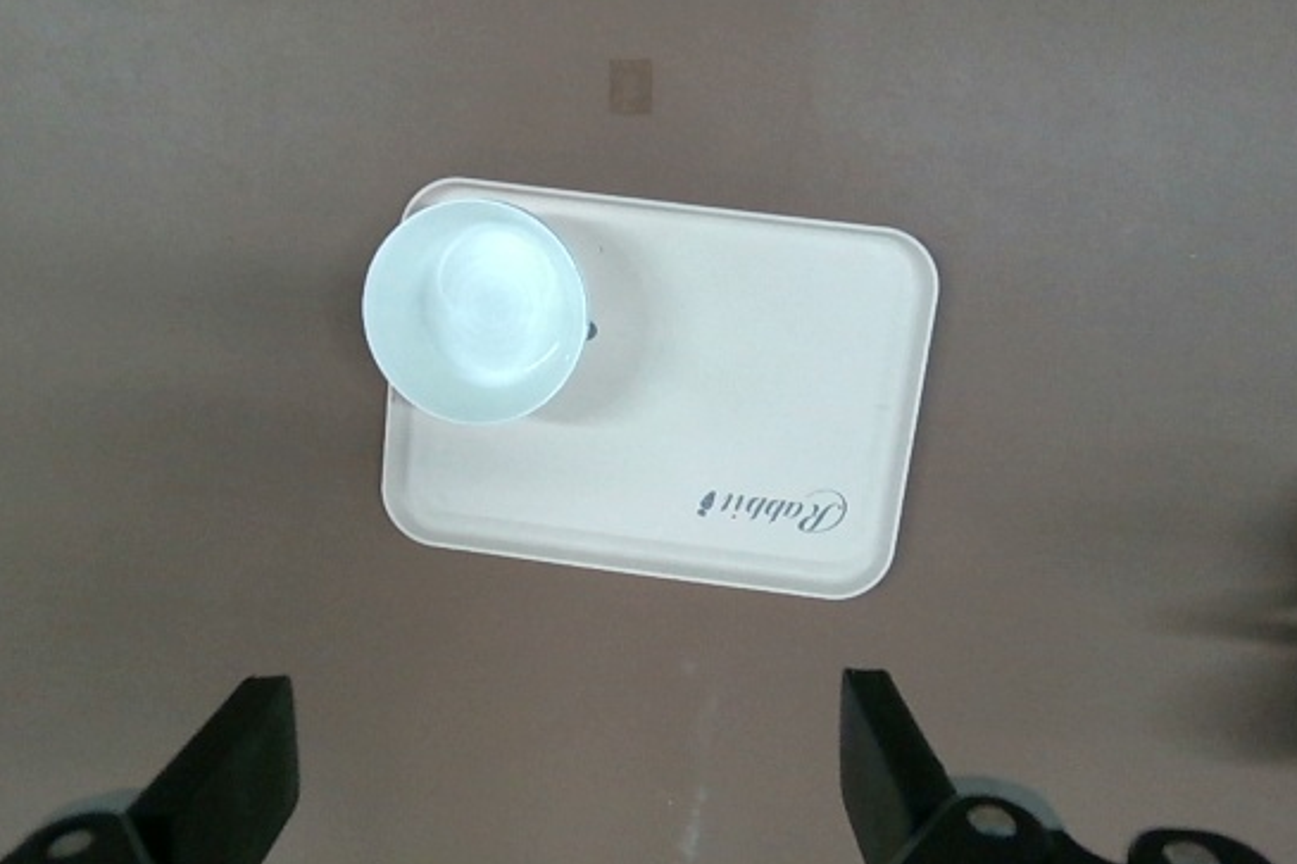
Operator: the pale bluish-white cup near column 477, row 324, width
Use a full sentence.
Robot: The pale bluish-white cup near column 477, row 324 has a width of 118 millimetres.
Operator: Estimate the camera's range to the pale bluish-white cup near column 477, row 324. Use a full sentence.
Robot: The z-distance from the camera to the pale bluish-white cup near column 477, row 324 is 528 millimetres.
